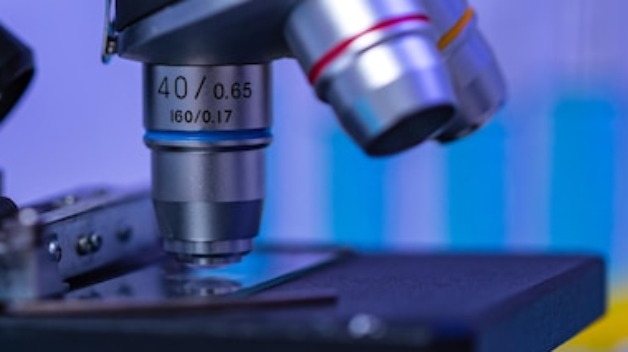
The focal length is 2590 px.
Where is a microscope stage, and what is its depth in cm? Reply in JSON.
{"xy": [273, 329], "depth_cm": 40.6}
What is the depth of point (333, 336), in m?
0.403
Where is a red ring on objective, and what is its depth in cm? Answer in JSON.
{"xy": [354, 38], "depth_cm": 42.5}
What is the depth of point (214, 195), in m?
0.460
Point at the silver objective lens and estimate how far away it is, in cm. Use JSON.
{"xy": [207, 157], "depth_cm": 46.0}
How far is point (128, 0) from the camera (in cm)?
44.8
